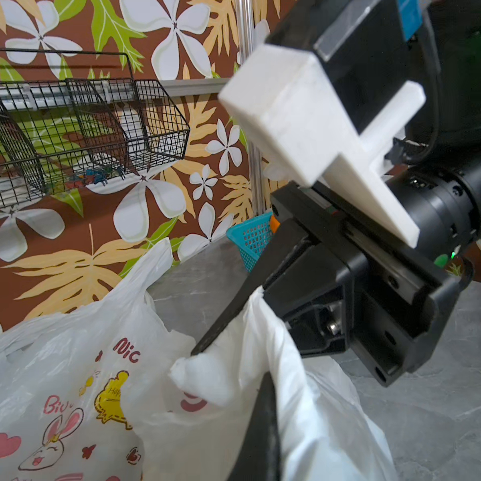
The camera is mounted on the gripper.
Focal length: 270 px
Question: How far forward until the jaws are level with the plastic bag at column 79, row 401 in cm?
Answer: 17.0

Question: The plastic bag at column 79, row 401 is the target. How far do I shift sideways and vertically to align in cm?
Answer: left 26.8 and down 26.3

